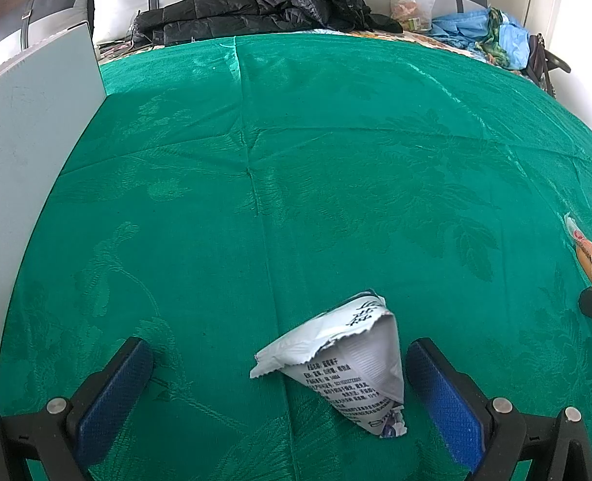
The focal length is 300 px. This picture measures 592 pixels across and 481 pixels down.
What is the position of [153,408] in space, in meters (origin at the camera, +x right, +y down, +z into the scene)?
(-0.053, 0.064, 0.091)

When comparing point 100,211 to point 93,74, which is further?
point 93,74

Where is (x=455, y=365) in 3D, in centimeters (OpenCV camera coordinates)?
(6.9, 5.2, 10.7)

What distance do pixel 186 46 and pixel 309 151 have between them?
1.162ft

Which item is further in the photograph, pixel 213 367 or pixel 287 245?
pixel 287 245

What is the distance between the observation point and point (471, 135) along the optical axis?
0.233m

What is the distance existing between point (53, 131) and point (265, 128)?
17.0cm

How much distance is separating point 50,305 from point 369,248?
166mm

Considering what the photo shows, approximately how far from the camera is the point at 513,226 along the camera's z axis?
161 millimetres

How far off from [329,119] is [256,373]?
0.632 feet

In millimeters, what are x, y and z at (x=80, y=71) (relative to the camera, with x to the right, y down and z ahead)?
(-202, -167, 197)

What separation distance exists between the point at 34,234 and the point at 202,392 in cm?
15.4

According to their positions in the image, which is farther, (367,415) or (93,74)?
(93,74)

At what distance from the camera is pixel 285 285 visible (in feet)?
0.421

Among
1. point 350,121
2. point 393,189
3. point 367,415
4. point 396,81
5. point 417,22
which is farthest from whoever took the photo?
point 417,22

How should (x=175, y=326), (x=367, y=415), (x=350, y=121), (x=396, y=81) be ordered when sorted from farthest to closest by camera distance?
(x=396, y=81)
(x=350, y=121)
(x=175, y=326)
(x=367, y=415)

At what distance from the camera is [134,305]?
0.118 m

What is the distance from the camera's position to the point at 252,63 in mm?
305

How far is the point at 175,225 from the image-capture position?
0.481ft

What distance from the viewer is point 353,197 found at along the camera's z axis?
0.165 meters

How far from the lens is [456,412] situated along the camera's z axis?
0.220ft

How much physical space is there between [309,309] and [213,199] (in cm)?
8.1

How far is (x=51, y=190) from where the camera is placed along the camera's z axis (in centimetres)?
16.6
